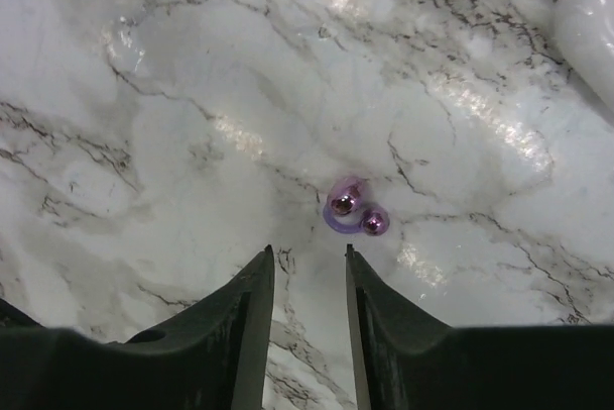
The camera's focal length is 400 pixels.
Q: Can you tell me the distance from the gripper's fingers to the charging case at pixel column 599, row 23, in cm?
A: 12.6
